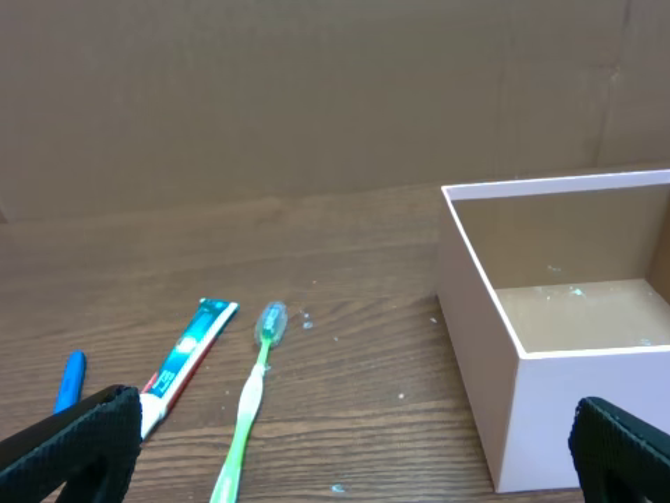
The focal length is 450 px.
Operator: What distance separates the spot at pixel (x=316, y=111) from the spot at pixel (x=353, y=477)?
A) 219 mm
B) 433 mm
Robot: B
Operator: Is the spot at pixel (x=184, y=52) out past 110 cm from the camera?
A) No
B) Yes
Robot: A
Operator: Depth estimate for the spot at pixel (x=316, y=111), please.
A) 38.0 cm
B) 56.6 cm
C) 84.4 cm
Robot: B
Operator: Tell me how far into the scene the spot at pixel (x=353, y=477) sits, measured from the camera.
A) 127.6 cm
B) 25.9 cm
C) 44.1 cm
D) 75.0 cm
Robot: B
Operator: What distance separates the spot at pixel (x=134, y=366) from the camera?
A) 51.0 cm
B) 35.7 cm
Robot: B
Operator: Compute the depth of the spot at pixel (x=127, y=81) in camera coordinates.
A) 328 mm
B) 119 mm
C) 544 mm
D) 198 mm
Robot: C
